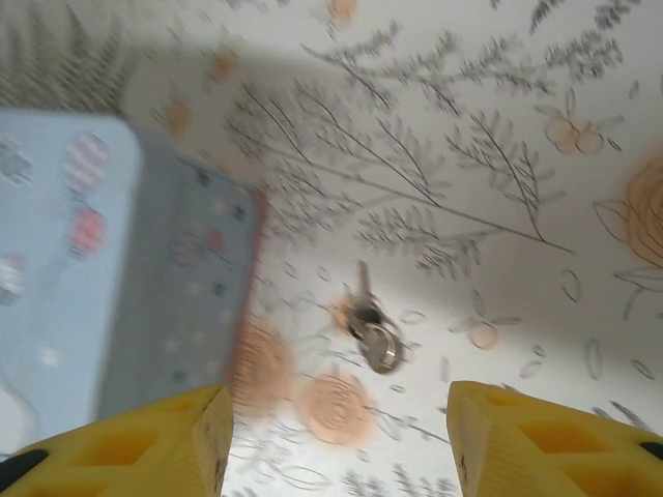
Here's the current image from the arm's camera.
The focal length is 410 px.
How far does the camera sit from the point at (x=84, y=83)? Looks like 22.7 centimetres.
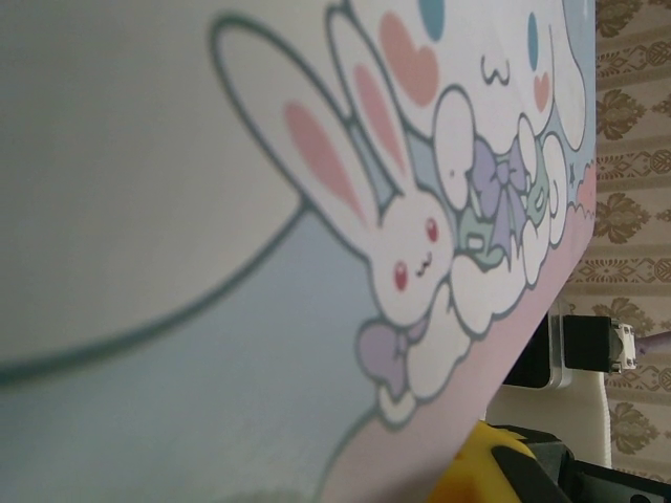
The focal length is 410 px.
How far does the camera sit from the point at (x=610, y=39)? Looks like 55.2 centimetres.
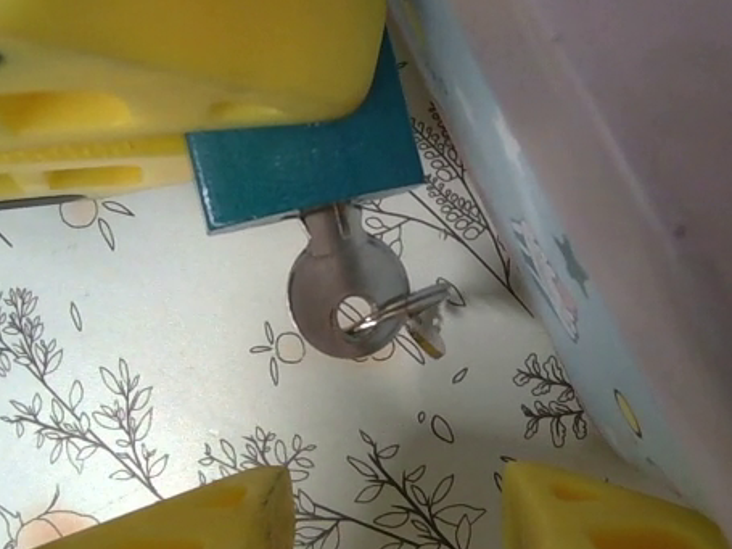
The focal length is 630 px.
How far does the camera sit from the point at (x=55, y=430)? Looks like 12.2 centimetres.
